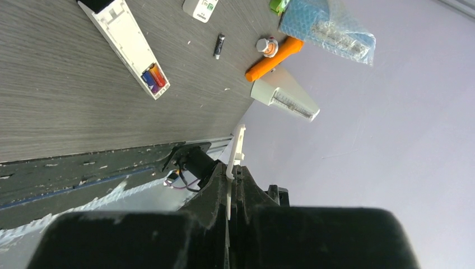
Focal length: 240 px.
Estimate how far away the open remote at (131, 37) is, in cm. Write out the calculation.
Actual span ≈ 3.2 cm
Edge pixels: (114, 51), (141, 30)
Apparent span = √((141 - 114)² + (51 - 30)²) = 34 px
Depth = focal length · actual span / apparent span = 240 · 3.2 / 34 = 22.6 cm
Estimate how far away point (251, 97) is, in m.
0.768
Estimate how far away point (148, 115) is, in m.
0.378
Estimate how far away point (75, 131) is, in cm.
27.6
